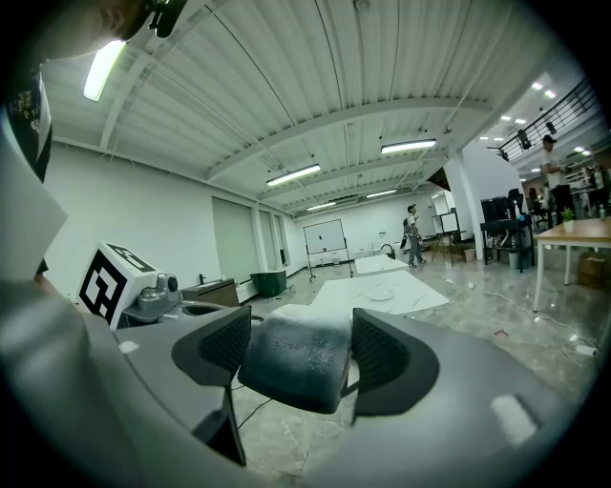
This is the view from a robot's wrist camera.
Please tell me whether the surface at (239,274) or the plate is farther from the camera. The surface at (239,274).
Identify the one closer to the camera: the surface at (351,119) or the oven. Oven not visible.
